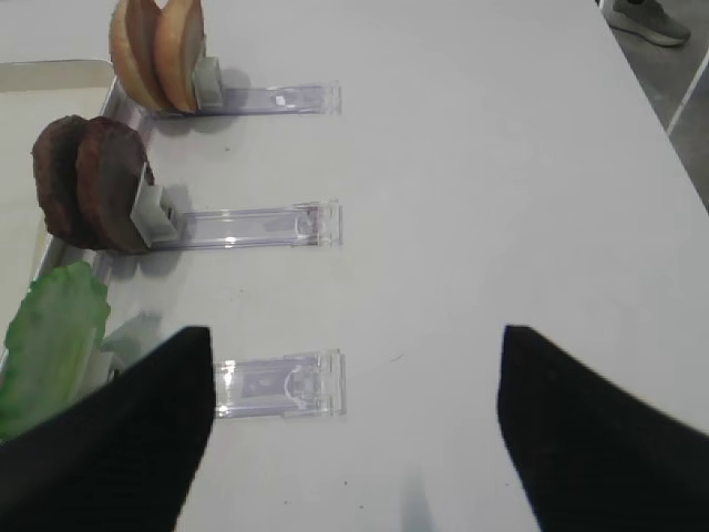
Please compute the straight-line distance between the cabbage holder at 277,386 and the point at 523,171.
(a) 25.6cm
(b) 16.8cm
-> (a) 25.6cm
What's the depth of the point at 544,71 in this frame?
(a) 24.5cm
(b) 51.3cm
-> (b) 51.3cm
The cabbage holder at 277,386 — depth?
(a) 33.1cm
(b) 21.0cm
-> (a) 33.1cm
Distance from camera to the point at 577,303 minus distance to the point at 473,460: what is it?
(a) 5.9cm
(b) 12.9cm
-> (a) 5.9cm
